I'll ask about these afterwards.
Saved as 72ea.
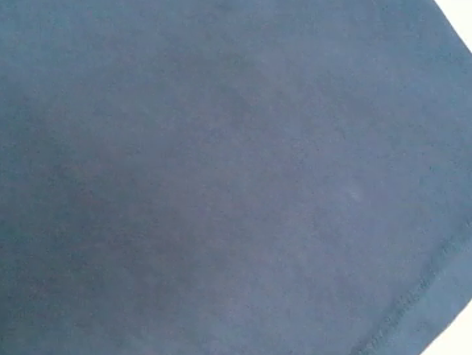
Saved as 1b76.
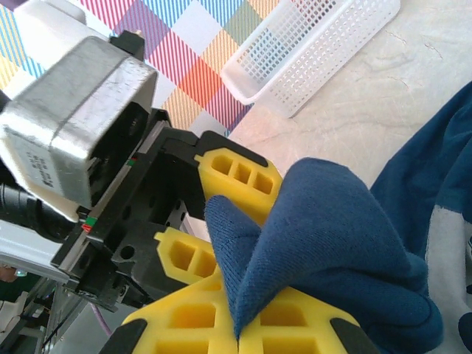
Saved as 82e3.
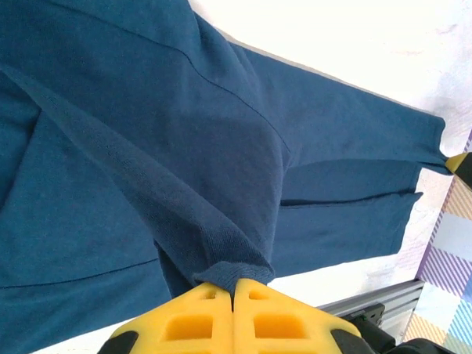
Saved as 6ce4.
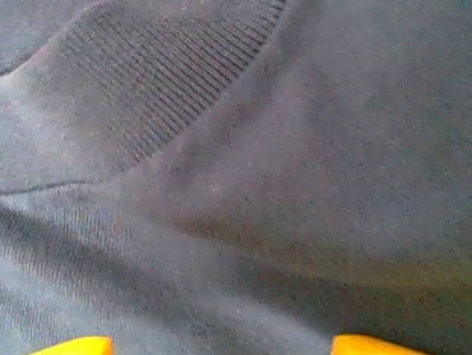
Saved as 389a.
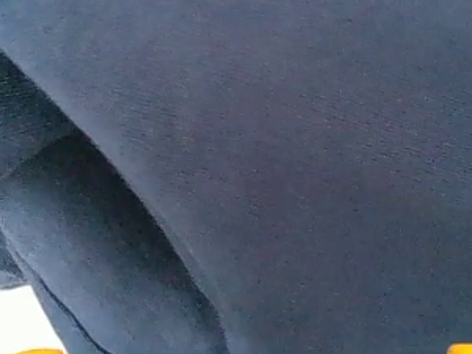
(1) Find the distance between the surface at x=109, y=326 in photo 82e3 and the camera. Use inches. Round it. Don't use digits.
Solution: ten inches
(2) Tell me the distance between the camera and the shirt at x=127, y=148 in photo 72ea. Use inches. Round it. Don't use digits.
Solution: seven inches
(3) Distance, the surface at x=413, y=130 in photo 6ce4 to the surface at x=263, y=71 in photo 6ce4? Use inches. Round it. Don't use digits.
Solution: one inch
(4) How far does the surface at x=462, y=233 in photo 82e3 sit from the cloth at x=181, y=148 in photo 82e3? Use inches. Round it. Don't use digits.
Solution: twenty-nine inches
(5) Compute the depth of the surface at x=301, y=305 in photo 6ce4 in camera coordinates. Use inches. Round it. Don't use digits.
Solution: four inches
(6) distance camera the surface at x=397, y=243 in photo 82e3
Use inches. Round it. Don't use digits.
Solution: twenty-one inches
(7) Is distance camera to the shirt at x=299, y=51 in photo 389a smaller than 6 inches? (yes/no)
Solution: yes
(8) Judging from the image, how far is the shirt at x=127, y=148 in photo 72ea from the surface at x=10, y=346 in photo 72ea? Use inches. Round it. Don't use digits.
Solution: three inches
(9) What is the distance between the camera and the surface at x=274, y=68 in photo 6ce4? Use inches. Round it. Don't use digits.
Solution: four inches
